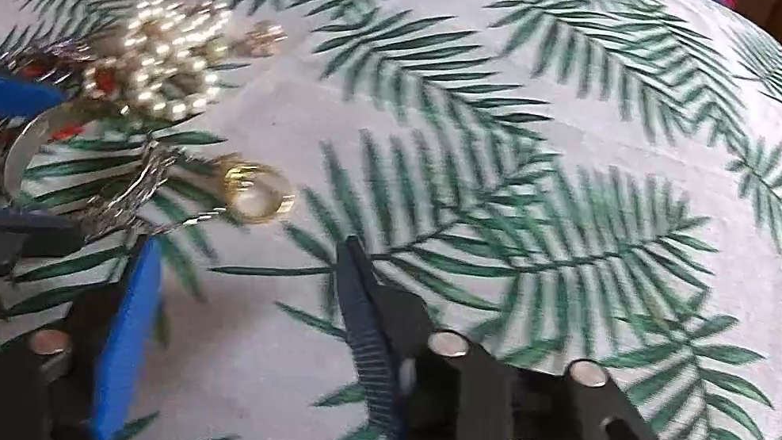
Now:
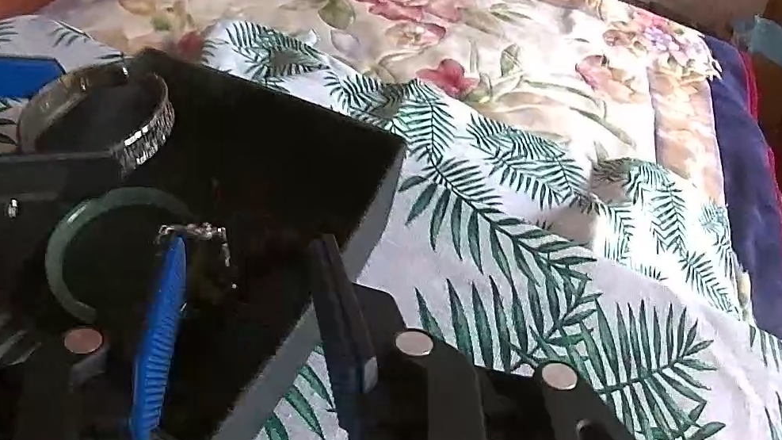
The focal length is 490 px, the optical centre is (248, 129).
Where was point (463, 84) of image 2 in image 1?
out of view
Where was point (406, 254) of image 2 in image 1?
out of view
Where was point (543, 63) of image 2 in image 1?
out of view
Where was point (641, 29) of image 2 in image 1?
out of view
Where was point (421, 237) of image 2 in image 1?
out of view
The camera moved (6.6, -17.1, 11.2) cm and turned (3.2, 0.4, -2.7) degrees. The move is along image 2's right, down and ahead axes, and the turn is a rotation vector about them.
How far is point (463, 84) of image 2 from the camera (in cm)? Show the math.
Match in image 1: out of view, so can't triangulate
Estimated depth ≈ 71.7 cm
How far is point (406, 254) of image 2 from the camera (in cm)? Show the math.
Match in image 1: out of view, so can't triangulate
Estimated depth ≈ 19.6 cm
